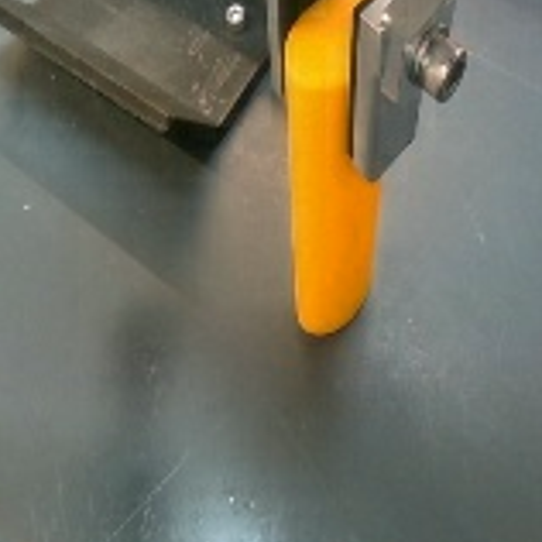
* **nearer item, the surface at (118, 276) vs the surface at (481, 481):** surface at (481, 481)
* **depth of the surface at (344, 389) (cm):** 20.2
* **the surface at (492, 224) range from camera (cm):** 22.3
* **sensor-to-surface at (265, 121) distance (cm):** 25.1
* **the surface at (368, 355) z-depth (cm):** 20.6
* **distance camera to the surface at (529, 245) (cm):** 21.8
